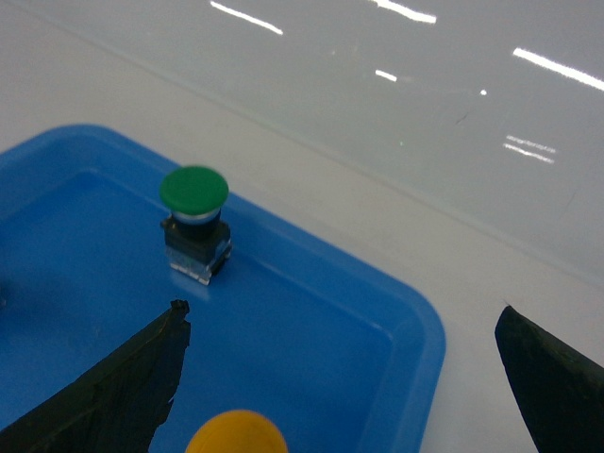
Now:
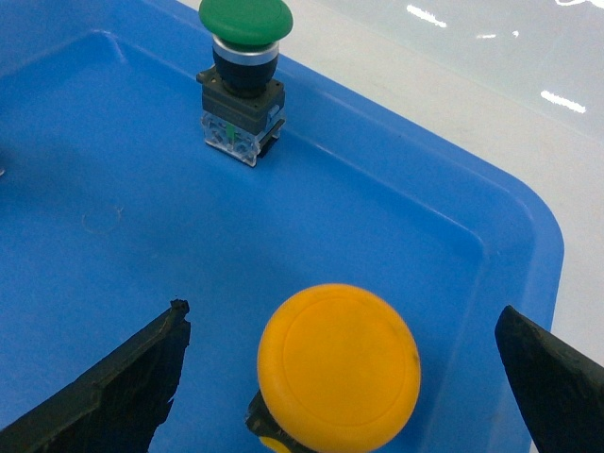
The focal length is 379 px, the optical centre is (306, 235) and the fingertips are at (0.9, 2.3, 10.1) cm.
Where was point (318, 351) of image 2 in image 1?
out of view
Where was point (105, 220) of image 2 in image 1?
[85, 339]
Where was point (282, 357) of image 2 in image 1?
out of view
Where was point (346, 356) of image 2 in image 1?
out of view
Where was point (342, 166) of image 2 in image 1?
[279, 278]
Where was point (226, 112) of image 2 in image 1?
[183, 249]
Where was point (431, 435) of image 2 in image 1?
out of view
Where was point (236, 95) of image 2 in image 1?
[189, 238]
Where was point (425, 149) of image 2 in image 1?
[341, 268]
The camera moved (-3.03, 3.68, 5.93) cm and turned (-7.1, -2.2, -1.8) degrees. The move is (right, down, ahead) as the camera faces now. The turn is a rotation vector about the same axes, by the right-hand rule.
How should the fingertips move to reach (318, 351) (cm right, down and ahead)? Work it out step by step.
In image 1: out of view, so can't triangulate
Depth ≈ 8.5 cm
Right of the camera = (x - centre x) · depth / focal length = (318 - 306) · 8.5 / 379 = 0.3 cm
Down from the camera = (y - centre y) · depth / focal length = (351 - 235) · 8.5 / 379 = 2.6 cm
From the fingertips = (right, down, depth) - fingertips = (0.3, 2.6, 8.5) - (0.9, 2.3, 10.1) = (-0.6, 0.3, -1.6) cm
Between the fingers? yes
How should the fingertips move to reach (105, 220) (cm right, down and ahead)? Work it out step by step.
In image 1: (85, 339)
Lens distortion: small
With the camera's turn undone = (85, 339) rotated by (7.1, 2.2, 1.8) degrees = (107, 282)
Shift in y = 282 - 220 = 62 px
Pixels from centre = 282 - 235 = 47 px
Depth = (focal length · move down - pixels from centre · move ahead) / shift = (379 · 3.68 - 47 · 5.93) / 62 = (1394.72 - 278.71) / 62 = 1116.01 / 62 = 18.0 cm
Right of the camera = (x - centre x) · depth / focal length = (105 - 306) · 18.0 / 379 = -9.5 cm
Down from the camera = (y - centre y) · depth / focal length = (220 - 235) · 18.0 / 379 = -0.7 cm
From the fingertips = (right, down, depth) - fingertips = (-9.5, -0.7, 18.0) - (0.9, 2.3, 10.1) = (-10.4, -3.0, 7.9) cm
Between the fingers? no
